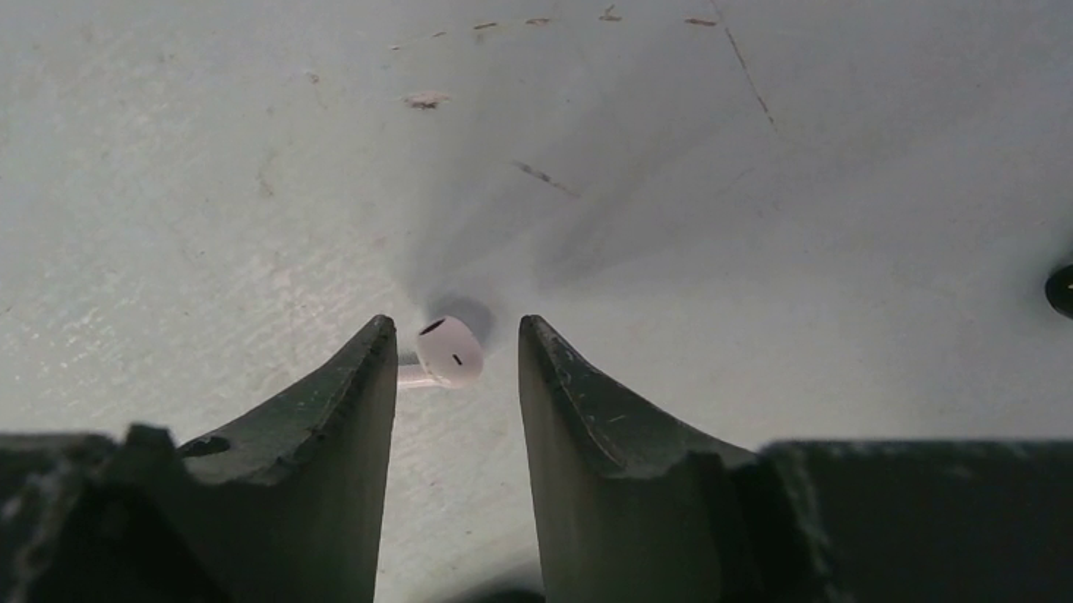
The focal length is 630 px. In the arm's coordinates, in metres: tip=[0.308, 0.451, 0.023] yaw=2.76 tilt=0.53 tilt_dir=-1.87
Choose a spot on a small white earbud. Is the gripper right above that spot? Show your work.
Small white earbud: pixel (450, 350)
Spot straight below the gripper: (457, 307)
Error right in the image ≈ -0.001 m
Error up in the image ≈ -0.007 m
Image right, in the arm's axes = (cos(yaw), sin(yaw)) = (cos(2.76), sin(2.76)) = (-0.928, 0.372)
Image up, in the arm's axes = (-sin(yaw), cos(yaw)) = (-0.372, -0.928)
Move = error right × image right + error up × image up = -0.001 × (-0.928, 0.372) + (-0.007) × (-0.372, -0.928) = (0.004, 0.006) m
New position = tip + move = (0.308, 0.451) + (0.004, 0.006) = (0.312, 0.457) m
Length of the move = √(0.004² + 0.006²) = 0.007 m
Lined up (within 0.02 m)? 0.007 < 0.02, so yes
